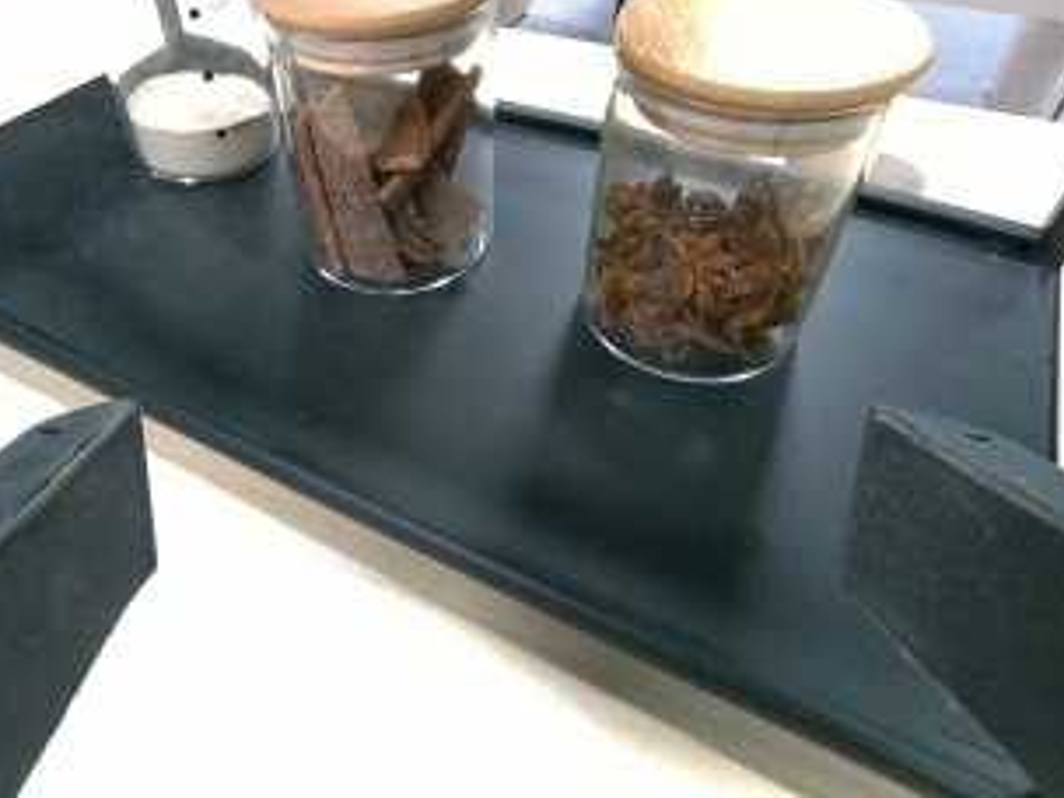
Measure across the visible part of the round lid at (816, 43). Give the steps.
Real size ≈ 6.6 cm
Opposite edges: (617, 43), (932, 43)
Size in pixels = 932 - 617 = 315 px
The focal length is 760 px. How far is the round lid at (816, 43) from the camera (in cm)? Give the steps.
Distance = focal length * real size / size in pixels = 760 * 6.6 / 315 = 15.9 cm
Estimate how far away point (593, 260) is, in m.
0.217
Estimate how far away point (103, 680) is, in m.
0.168
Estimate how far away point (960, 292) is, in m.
0.234
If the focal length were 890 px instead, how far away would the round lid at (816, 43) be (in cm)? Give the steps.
Distance = focal length * real size / size in pixels = 890 * 6.6 / 315 = 18.6 cm
